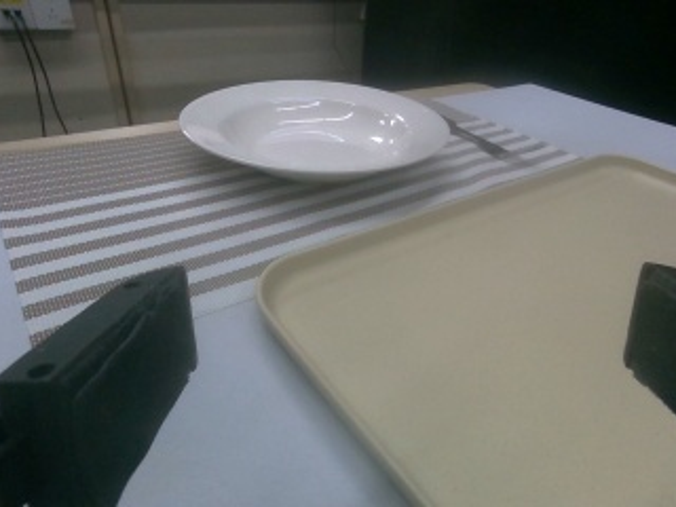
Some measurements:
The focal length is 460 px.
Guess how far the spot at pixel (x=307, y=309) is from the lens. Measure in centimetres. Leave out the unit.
22.9
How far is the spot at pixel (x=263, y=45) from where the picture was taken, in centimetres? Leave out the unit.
156.6
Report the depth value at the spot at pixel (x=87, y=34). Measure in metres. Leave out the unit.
1.269
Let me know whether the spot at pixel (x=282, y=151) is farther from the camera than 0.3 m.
yes
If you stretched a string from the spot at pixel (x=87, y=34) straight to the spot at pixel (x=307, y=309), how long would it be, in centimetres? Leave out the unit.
137.8
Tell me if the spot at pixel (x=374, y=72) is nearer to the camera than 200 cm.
yes
